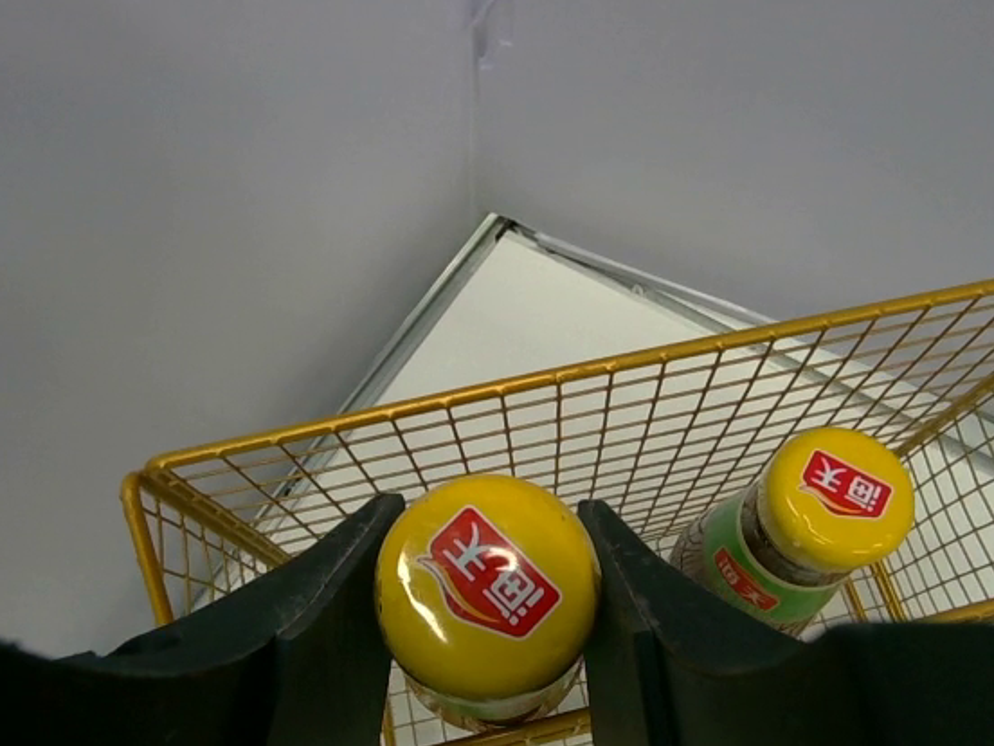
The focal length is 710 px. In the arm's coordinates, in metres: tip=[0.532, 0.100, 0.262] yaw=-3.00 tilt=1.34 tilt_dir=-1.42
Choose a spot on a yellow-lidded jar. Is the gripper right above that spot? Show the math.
Yellow-lidded jar: at (485, 593)
Going straight down, the gripper lands at: (509, 667)
Offset right in the picture: about 0.002 m
Offset up in the picture: about -0.028 m (measured parallel to the ground, though from here the point appears above the landing spot)
Picture right, in the arm's axes = (cos(yaw), sin(yaw)) = (cos(-3.00), sin(-3.00)) = (-0.990, -0.141)
Picture up, in the arm's axes = (-sin(yaw), cos(yaw)) = (0.141, -0.990)
Move = offset right * picture right + offset up * picture up = 0.002 * (-0.990, -0.141) + (-0.028) * (0.141, -0.990) = (-0.006, 0.027) m
Target = tip + move = (0.532, 0.100) + (-0.006, 0.027) = (0.526, 0.127) m
Length of the move = sqrt((-0.006)^2 + 0.027^2) = 0.028 m
Lined up (within 0.02 m)? 0.028 >= 0.02, so no
